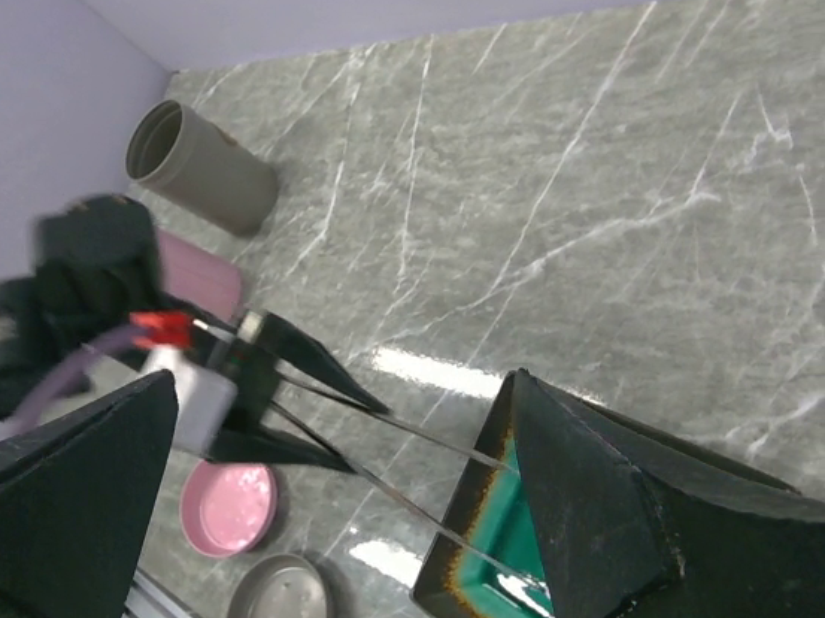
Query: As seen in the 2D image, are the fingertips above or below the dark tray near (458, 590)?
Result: Above.
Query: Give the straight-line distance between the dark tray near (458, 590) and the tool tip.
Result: 38.1 cm.
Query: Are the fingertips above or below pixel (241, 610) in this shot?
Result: Above.
